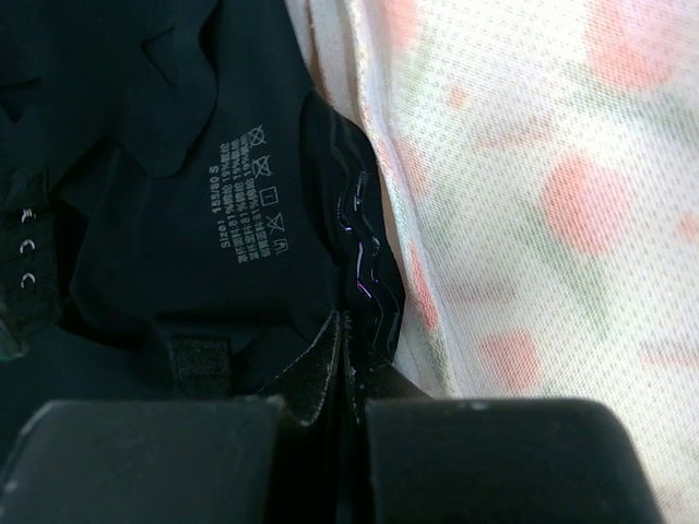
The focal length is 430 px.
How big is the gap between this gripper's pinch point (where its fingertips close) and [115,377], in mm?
86

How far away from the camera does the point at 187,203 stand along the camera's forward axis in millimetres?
141

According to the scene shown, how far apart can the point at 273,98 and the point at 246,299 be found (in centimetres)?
6.5

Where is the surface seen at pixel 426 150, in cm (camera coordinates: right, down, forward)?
(2.4, -3.4, 12.8)

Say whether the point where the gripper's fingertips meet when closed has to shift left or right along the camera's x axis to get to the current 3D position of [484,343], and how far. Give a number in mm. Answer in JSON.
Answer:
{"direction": "right", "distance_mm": 44}

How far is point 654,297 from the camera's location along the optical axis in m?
0.117

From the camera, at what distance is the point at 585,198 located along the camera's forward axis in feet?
0.392

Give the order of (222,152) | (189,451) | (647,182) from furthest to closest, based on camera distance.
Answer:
1. (222,152)
2. (647,182)
3. (189,451)

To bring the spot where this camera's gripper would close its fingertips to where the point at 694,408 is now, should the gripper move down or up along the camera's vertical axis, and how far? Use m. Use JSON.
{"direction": "down", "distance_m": 0.020}

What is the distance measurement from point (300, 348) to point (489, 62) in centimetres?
10.6

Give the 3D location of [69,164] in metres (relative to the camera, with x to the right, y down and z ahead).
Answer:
(-0.099, -0.035, 0.151)

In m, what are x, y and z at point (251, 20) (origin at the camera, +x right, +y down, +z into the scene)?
(-0.030, -0.077, 0.134)

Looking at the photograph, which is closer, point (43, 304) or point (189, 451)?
point (189, 451)

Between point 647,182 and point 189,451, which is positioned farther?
point 647,182

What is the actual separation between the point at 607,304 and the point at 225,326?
0.390 ft

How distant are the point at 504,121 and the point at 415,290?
56 millimetres

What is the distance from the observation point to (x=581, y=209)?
0.120 meters

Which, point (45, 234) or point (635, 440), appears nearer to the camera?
point (635, 440)

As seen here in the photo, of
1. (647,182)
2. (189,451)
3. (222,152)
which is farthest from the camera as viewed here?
(222,152)

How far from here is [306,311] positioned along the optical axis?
13.9cm

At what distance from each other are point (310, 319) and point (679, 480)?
0.116 metres

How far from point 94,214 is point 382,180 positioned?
102 mm

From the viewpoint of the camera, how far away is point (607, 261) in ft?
0.393

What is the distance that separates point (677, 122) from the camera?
0.364 ft

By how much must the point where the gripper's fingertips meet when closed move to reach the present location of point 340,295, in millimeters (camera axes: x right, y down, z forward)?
(0, -10, -11)

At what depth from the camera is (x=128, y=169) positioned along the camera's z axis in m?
0.148

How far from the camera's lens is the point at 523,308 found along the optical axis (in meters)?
0.129
